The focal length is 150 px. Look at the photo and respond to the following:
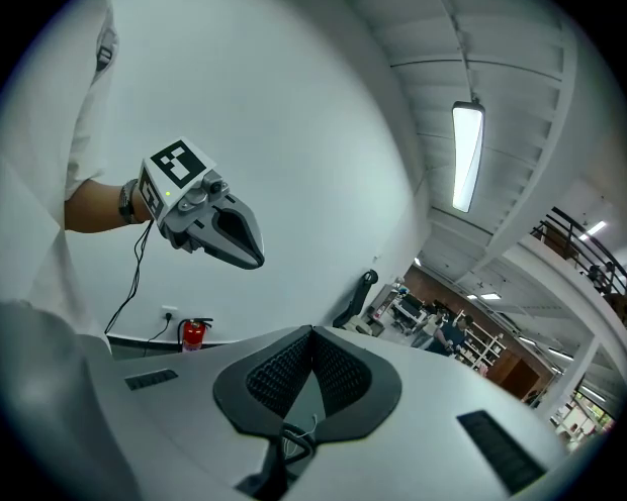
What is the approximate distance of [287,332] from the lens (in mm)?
95

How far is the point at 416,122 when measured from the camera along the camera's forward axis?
1011mm

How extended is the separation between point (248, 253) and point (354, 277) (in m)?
1.57

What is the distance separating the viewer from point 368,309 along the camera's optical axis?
2.55 meters

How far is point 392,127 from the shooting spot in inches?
36.73

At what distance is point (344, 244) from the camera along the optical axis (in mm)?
1259

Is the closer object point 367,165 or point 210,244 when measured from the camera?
point 210,244

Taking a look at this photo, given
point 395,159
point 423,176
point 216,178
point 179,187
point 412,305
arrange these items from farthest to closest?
point 412,305
point 423,176
point 395,159
point 216,178
point 179,187

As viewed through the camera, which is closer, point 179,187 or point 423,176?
point 179,187

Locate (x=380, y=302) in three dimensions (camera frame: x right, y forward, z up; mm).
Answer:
(1178, 2481, -914)

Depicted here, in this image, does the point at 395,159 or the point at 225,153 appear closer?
the point at 225,153

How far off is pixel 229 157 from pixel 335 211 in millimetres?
714

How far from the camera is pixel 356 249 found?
1.40m

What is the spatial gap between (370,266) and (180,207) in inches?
72.05

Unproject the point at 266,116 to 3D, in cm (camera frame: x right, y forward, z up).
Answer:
(-20.5, 52.5, 58.7)

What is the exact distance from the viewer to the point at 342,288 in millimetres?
1601

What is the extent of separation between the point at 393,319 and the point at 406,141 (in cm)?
542.9

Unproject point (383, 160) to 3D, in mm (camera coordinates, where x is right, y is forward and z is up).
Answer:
(559, 1050, 720)

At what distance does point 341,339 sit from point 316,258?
1.05 m

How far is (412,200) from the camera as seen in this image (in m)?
1.63

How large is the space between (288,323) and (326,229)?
948 millimetres

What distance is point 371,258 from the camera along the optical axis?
1.66m

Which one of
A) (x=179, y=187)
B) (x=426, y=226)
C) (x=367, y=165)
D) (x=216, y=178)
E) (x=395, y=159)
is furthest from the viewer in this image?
(x=426, y=226)
